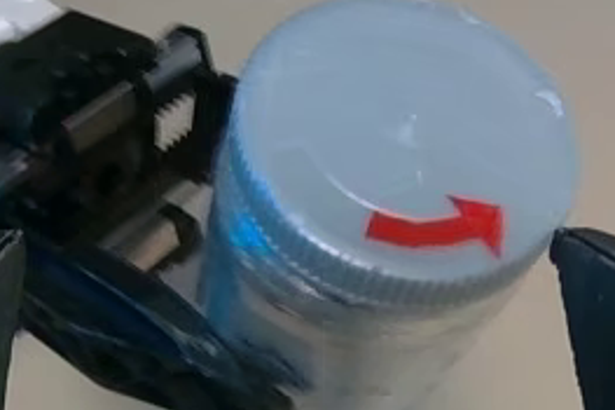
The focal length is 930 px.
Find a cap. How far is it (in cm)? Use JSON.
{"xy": [405, 160], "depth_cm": 14.6}
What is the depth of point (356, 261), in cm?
13.8
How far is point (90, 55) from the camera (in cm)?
22.2
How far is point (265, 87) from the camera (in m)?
0.152
